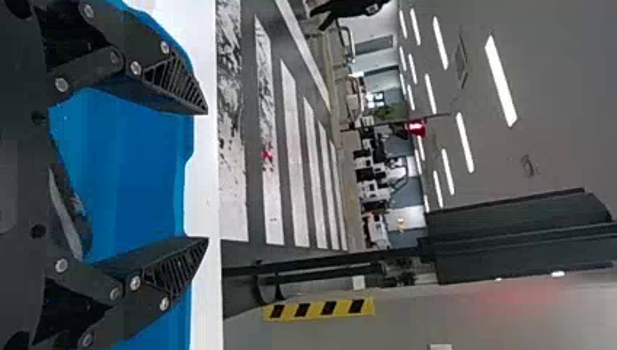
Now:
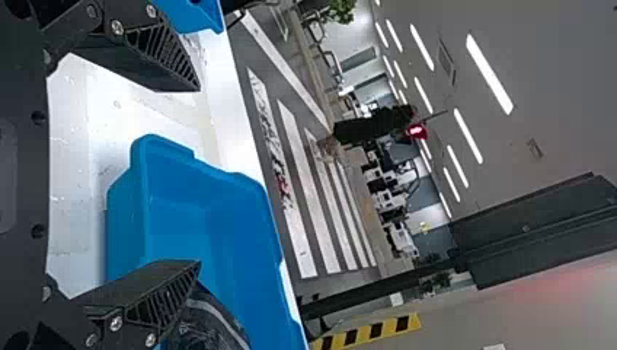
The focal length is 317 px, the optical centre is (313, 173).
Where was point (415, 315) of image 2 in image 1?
[371, 301]
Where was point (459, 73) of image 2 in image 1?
[470, 76]
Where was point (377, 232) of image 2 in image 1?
[355, 220]
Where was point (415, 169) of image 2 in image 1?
[406, 167]
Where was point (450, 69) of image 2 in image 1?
[463, 70]
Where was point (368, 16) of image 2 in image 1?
[393, 2]
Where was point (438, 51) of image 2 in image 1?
[456, 49]
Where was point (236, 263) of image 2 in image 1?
[125, 142]
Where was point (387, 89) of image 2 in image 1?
[397, 82]
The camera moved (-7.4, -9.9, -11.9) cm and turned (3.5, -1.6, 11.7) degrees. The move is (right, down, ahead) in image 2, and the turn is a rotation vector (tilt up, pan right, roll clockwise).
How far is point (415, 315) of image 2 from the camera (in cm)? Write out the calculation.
In image 1: (371, 301)
Lens distortion: small
With the camera's turn undone = (371, 301) rotated by (-3.5, 1.6, -11.7) degrees = (409, 309)
Disparity in x = 409 − 415 = -6 px, too small to triangulate
Estimated depth ≈ 214.2 cm
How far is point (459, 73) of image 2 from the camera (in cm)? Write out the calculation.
In image 1: (470, 76)
Lens distortion: small
With the camera's turn undone = (470, 76) rotated by (-3.5, 1.6, -11.7) degrees = (457, 65)
Disparity in y = 65 − 73 = -8 px, too small to triangulate
Estimated depth ≈ 550.6 cm
